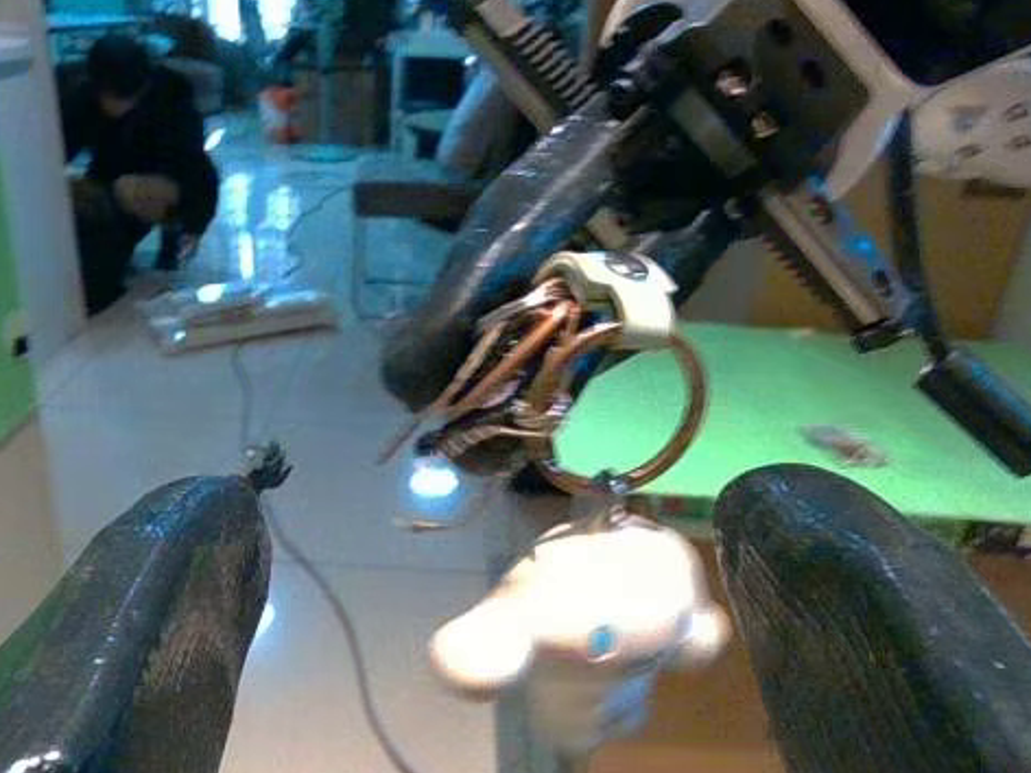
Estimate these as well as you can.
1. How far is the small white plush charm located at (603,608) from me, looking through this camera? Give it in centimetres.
13.9 centimetres
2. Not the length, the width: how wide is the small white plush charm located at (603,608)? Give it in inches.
1.4 inches
